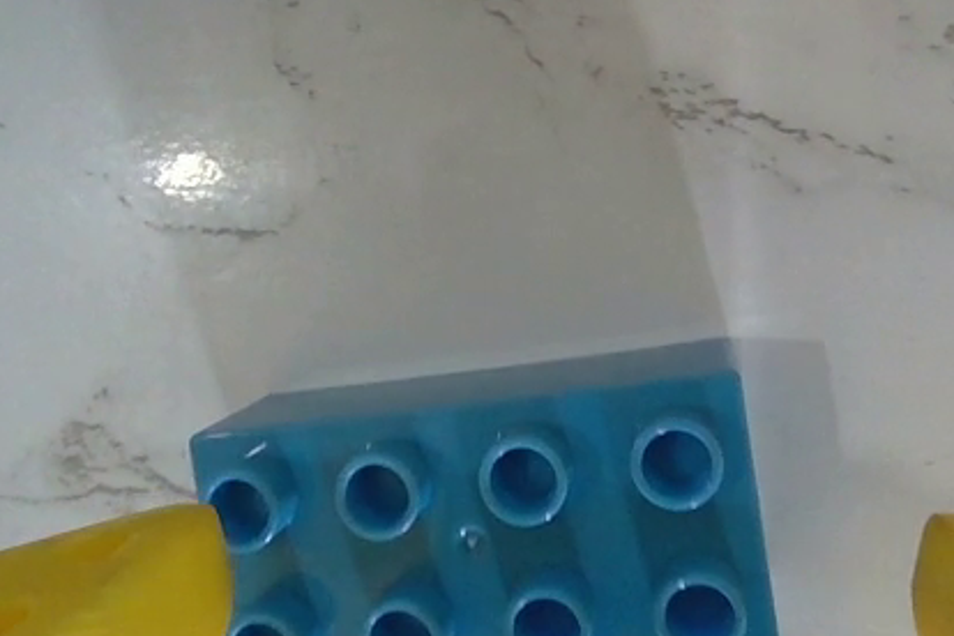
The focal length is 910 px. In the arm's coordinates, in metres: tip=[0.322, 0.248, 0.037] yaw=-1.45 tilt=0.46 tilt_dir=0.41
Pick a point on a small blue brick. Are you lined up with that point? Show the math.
Small blue brick: at (554, 517)
Going straight down, the gripper lands at: (579, 539)
Gap right in the image ≈ -0.003 m
Gap up in the image ≈ 0.002 m
Image right, in the arm's axes = (cos(yaw), sin(yaw)) = (cos(-1.45), sin(-1.45)) = (0.121, -0.993)
Image up, in the arm's axes = (-sin(yaw), cos(yaw)) = (0.993, 0.121)
Move = gap right × image right + gap up × image up = -0.003 × (0.121, -0.993) + 0.002 × (0.993, 0.121) = (0.002, 0.003) m
New position = tip + move = (0.322, 0.248) + (0.002, 0.003) = (0.324, 0.251) m
Distance to move = √(0.002² + 0.003²) = 0.004 m
Lined up (within 0.02 m)? 0.004 < 0.02, so yes
